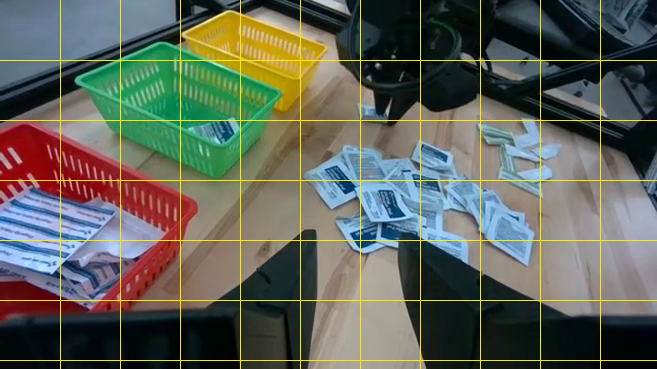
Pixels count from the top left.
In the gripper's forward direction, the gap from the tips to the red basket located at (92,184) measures 141mm.
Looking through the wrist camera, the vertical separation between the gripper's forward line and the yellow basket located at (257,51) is 76mm up.
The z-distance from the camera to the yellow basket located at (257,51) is 480mm.
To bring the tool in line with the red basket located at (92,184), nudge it left.
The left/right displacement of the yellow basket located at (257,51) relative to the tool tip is 119mm left.
